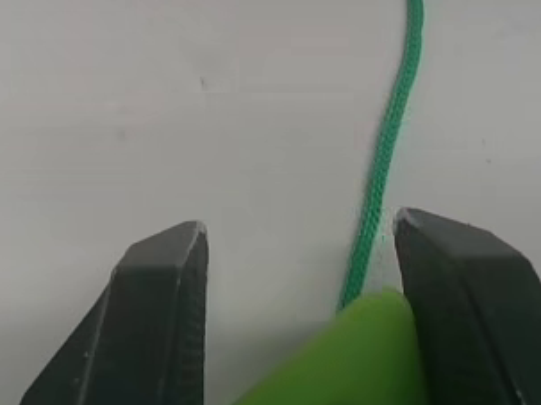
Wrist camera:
**the point at (x=359, y=354) vs the point at (x=349, y=88), which is further away**
the point at (x=349, y=88)

**the point at (x=299, y=391) vs the point at (x=338, y=129), which is further away**
the point at (x=338, y=129)

**the point at (x=381, y=334) vs the point at (x=397, y=175), which is further away**
the point at (x=397, y=175)

**Distance of the point at (x=363, y=316) from the lens? Roughly is fine.**
89 mm

**How far would I have to move to get from the point at (x=299, y=391) to the point at (x=359, y=354) in a straight line? Roughly is fine.**
9 mm

**distance from the point at (x=349, y=88) to the point at (x=363, y=316)? Roughly is fine.**
57 mm

